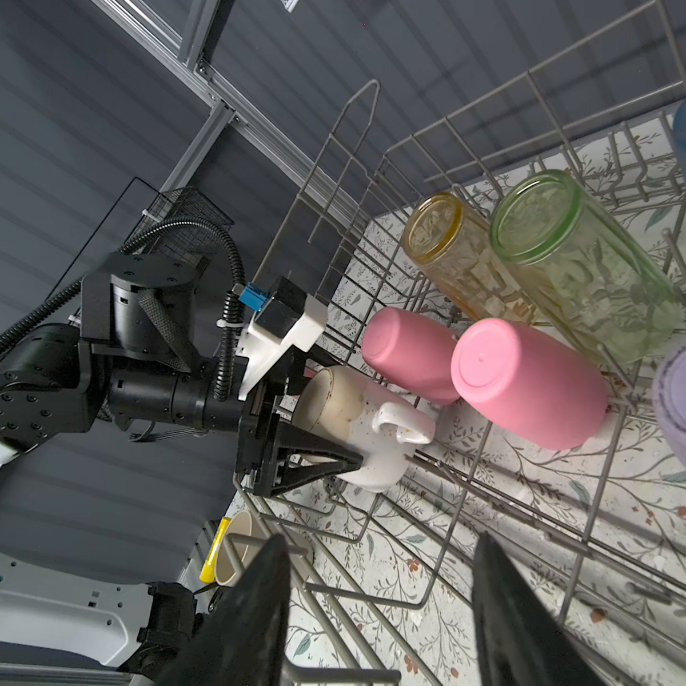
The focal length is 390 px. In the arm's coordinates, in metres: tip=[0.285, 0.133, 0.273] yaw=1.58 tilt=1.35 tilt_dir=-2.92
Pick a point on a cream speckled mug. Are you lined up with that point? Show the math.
Cream speckled mug: at (357, 427)
Going straight down, the gripper lands at: (681, 667)
Gap right in the image ~ -0.134 m
Gap up in the image ~ 0.147 m
Image right, in the arm's axes = (cos(yaw), sin(yaw)) = (cos(1.58), sin(1.58)) = (-0.009, 1.000)
Image up, in the arm's axes = (-sin(yaw), cos(yaw)) = (-1.000, -0.009)
Move = gap right * image right + gap up * image up = -0.134 * (-0.009, 1.000) + 0.147 * (-1.000, -0.009) = (-0.146, -0.135) m
Goal = tip + move = (0.285, 0.133) + (-0.146, -0.135) = (0.139, -0.002) m
Distance to move = sqrt((-0.146)**2 + (-0.135)**2) = 0.199 m
Lined up (within 0.02 m)? 0.199 >= 0.02, so no
